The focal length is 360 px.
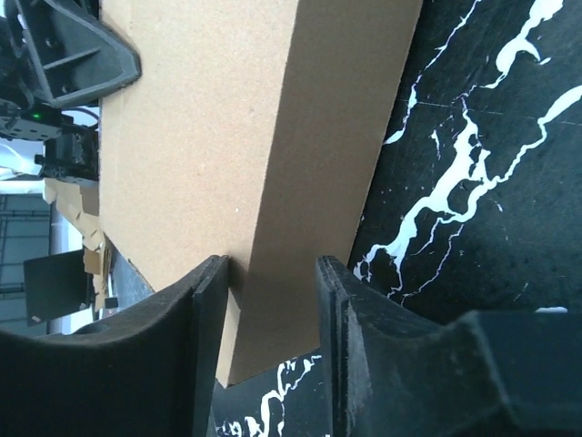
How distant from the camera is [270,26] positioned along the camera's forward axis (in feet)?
0.408

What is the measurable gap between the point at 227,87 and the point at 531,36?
0.107 m

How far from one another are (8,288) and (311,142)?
12.666 feet

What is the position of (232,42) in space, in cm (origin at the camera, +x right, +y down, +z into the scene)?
(-2.4, -7.2, 14.2)

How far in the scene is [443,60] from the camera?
5.36 inches

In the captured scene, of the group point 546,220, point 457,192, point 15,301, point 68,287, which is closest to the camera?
point 546,220

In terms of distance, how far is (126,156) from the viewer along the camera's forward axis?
231mm

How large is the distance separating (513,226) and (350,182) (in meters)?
0.062

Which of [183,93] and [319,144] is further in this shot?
[183,93]

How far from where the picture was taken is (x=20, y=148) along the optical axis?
1.537 ft

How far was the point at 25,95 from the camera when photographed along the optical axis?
0.332 meters

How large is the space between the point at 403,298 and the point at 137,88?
0.189 metres

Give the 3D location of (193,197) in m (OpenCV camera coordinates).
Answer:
(-0.046, -0.012, 0.168)

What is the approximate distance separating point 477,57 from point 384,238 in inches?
3.08

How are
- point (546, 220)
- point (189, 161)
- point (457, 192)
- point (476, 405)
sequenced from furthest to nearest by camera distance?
point (189, 161) → point (457, 192) → point (546, 220) → point (476, 405)

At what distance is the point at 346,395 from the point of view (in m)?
0.089

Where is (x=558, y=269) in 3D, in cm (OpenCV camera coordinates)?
(7.9, 1.4, 10.4)

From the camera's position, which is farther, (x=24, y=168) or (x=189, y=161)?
(x=24, y=168)

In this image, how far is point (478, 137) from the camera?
0.408ft

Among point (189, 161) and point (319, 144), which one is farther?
point (189, 161)

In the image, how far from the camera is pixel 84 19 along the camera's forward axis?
0.690ft

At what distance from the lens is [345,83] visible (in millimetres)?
134
